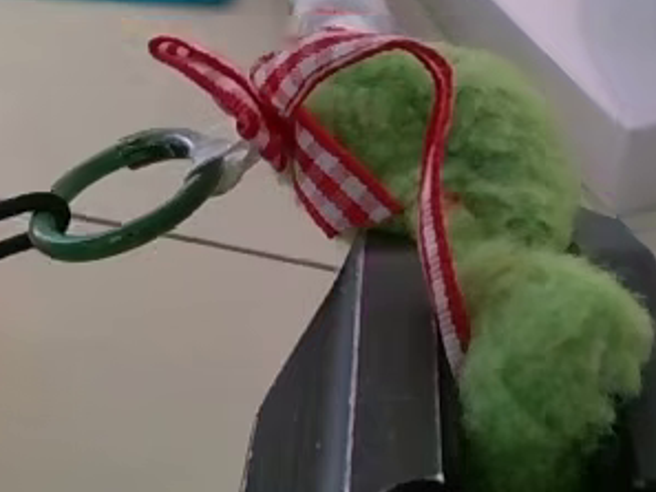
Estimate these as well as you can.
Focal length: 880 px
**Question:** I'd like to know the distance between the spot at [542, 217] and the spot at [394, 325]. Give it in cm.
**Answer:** 2.0

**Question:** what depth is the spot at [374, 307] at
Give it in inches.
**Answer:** 2.7

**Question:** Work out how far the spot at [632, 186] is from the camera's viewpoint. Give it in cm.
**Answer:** 27.4

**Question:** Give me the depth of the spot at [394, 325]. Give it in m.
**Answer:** 0.066

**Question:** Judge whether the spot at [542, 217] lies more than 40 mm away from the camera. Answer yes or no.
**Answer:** yes

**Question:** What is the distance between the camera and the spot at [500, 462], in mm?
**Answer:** 61

